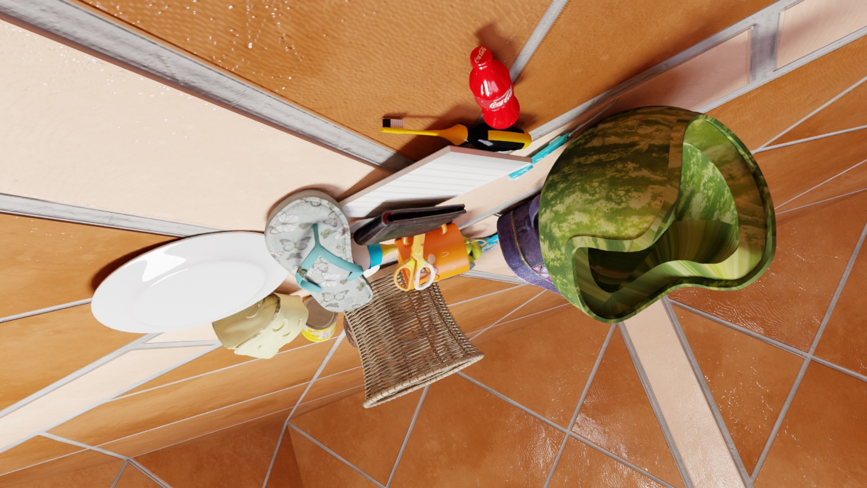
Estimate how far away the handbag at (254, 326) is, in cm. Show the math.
Endpoints: (221, 345), (304, 304)
Actual span: about 14.5 cm
Span in pixels = sqrt((304 - 221)^2 + (345 - 304)^2) = 93 px
Focal length: about 620 px
Distance = focal length * actual span / span in pixels = 620 * 14.5 / 93 = 96.7 cm
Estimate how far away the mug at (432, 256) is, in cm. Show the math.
Endpoints: (393, 273), (468, 250)
Actual span: about 11.9 cm
Span in pixels = sqrt((468 - 393)^2 + (273 - 250)^2) = 78 px
Distance = focal length * actual span / span in pixels = 620 * 11.9 / 78 = 94.6 cm
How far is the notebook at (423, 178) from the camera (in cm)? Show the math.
Endpoints: (346, 216), (504, 153)
Actual span: about 19.6 cm
Span in pixels = sqrt((504 - 346)^2 + (216 - 153)^2) = 170 px
Distance = focal length * actual span / span in pixels = 620 * 19.6 / 170 = 71.5 cm
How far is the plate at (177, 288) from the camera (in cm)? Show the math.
Endpoints: (95, 318), (268, 251)
Actual span: about 23.3 cm
Span in pixels = sqrt((268 - 95)^2 + (318 - 251)^2) = 186 px
Distance = focal length * actual span / span in pixels = 620 * 23.3 / 186 = 77.7 cm
